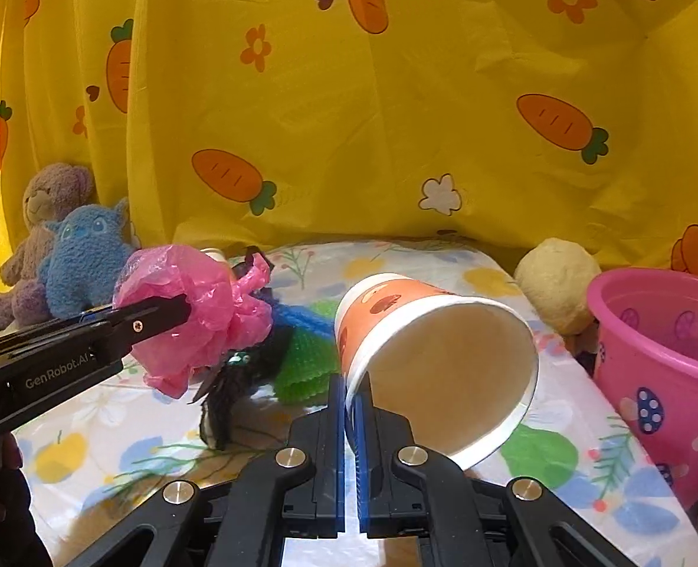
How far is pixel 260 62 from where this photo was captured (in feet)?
1.632

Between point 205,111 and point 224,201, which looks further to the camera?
point 224,201

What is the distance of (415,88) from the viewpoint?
0.441 m

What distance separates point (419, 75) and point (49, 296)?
2.245 feet

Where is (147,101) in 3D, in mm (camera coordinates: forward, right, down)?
(442, -304, -280)

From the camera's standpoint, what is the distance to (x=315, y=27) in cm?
40.3

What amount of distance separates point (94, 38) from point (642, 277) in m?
0.896

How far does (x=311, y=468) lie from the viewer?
7.6 centimetres

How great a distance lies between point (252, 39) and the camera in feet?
1.596

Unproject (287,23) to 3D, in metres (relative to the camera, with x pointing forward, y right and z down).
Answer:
(0.418, -0.087, -0.372)

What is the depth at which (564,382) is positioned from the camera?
27.1 centimetres

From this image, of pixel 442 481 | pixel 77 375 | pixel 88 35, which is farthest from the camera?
pixel 88 35

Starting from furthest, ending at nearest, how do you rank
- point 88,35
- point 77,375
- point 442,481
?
point 88,35
point 77,375
point 442,481

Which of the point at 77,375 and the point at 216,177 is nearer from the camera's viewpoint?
the point at 77,375

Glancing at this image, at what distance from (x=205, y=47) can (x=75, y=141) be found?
0.379 metres

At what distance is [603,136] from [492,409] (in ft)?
1.863

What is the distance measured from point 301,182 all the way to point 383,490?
536 mm

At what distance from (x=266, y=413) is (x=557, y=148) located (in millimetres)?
574

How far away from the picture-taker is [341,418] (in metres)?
0.099

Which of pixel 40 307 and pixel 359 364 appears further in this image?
pixel 40 307

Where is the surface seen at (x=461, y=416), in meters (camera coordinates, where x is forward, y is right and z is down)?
(0.147, 0.049, 0.058)

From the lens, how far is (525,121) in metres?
0.502

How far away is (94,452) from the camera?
0.235 metres
